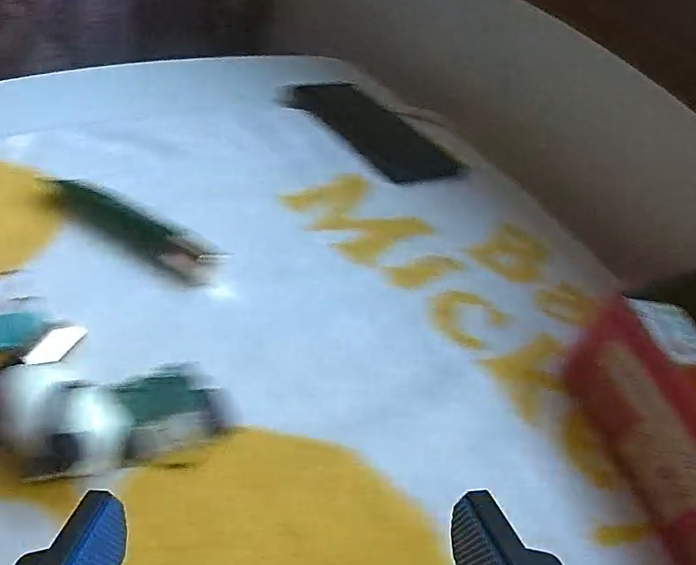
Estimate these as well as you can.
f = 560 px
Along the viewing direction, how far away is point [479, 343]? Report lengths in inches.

11.3 inches

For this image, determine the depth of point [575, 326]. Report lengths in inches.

12.7 inches

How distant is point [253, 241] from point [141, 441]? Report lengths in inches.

5.8 inches

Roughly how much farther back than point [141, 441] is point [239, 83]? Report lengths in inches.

12.0 inches

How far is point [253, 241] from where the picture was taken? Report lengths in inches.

12.1 inches

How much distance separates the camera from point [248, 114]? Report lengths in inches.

17.2 inches

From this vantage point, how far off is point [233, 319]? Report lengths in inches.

10.2 inches

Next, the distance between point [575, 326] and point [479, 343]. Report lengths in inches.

3.2 inches

